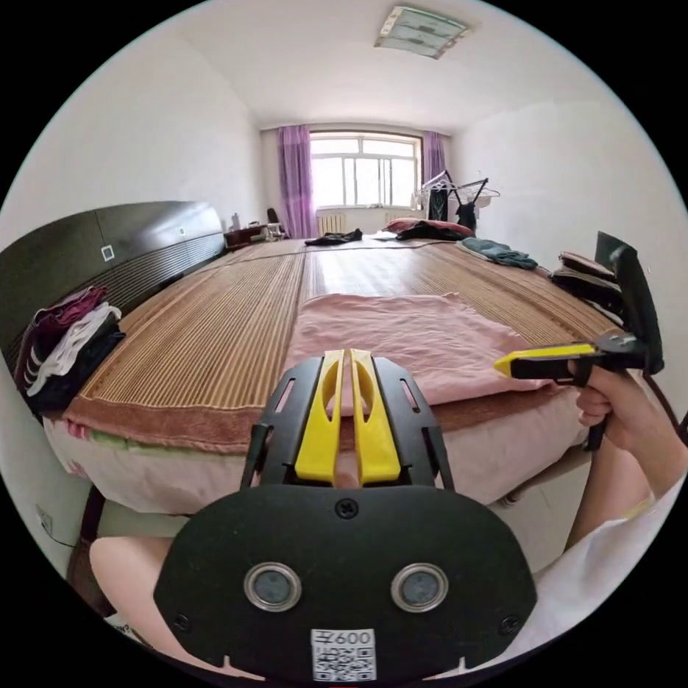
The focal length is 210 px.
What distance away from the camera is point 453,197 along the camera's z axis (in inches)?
111.70

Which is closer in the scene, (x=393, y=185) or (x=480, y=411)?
(x=480, y=411)

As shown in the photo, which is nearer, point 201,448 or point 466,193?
point 201,448

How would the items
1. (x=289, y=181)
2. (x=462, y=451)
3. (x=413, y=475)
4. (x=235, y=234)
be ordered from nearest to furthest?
1. (x=413, y=475)
2. (x=462, y=451)
3. (x=235, y=234)
4. (x=289, y=181)

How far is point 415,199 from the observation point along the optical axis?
13.086ft

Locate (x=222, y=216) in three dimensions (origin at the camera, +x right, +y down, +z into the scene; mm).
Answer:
(-1718, -1811, 2342)

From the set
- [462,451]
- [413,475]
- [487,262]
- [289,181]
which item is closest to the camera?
[413,475]

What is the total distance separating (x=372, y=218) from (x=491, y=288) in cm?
460.9

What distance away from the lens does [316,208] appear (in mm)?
4144

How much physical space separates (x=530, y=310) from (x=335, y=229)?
4719 mm

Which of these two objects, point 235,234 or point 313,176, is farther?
point 313,176

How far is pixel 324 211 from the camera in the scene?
4.25 meters

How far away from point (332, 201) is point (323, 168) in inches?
33.27

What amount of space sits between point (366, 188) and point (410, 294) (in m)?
4.90

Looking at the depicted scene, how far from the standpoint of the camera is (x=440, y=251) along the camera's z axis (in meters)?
1.12

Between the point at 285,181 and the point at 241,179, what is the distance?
1.24 metres

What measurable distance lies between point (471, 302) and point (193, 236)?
2390 millimetres

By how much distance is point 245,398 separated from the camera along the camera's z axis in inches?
13.15

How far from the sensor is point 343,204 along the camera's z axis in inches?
166.22

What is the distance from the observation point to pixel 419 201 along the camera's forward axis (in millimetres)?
3946

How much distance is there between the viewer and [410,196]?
416.7 cm

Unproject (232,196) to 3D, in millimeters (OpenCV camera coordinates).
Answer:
(-1736, -2303, 2487)

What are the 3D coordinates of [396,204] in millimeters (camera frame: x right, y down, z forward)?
(1236, -3360, 4261)
